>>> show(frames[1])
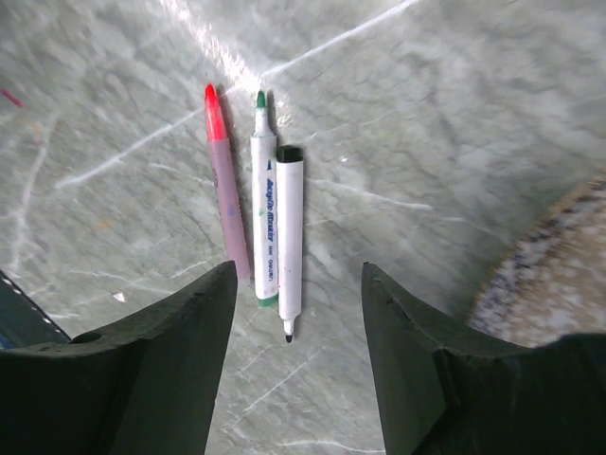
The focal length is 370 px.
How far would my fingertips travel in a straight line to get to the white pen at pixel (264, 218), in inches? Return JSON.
{"value_in": 1.8}
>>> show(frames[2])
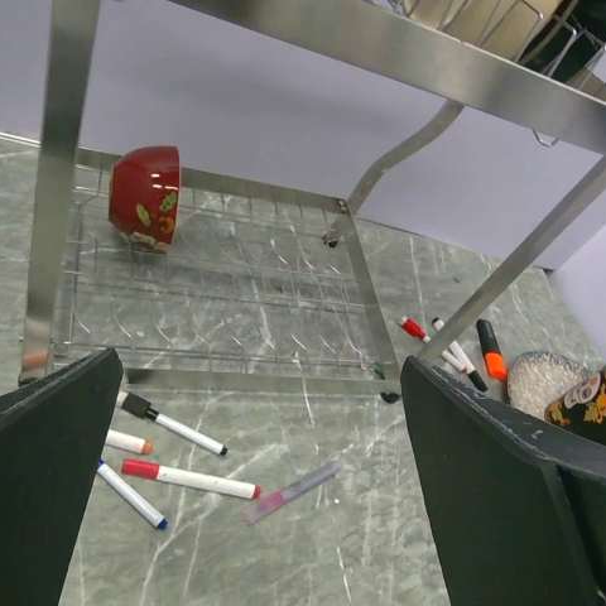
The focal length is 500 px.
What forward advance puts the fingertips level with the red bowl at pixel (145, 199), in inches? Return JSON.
{"value_in": 12.0}
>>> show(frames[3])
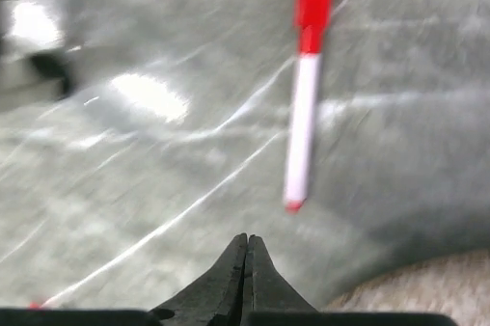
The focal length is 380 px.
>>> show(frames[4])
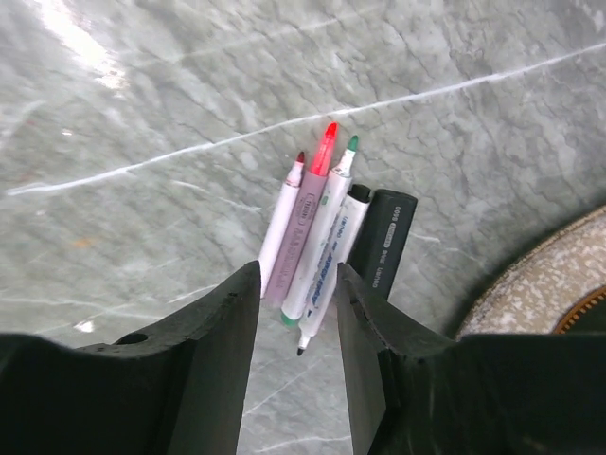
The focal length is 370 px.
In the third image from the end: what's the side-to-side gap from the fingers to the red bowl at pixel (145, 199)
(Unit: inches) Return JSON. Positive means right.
{"right_in": -5.0}
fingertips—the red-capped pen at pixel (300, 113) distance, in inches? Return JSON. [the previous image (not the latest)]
{"value_in": 2.5}
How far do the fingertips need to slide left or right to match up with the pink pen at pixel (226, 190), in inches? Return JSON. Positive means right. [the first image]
{"right_in": -1.5}
